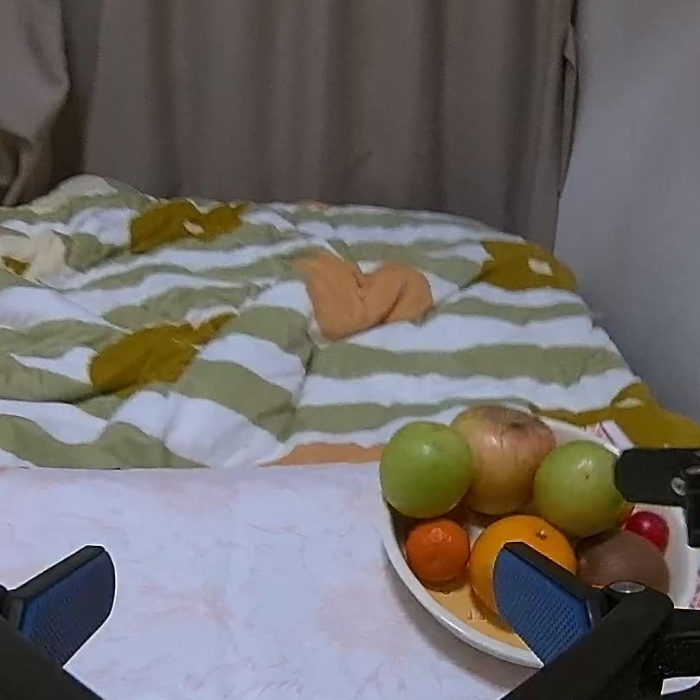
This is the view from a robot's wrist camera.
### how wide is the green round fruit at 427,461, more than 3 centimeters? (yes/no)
yes

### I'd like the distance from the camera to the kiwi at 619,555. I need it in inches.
The depth is 12.8 inches.

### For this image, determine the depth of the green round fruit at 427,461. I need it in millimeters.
It's roughly 344 millimeters from the lens.

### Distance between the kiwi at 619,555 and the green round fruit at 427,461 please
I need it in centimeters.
Just about 12.3 centimeters.

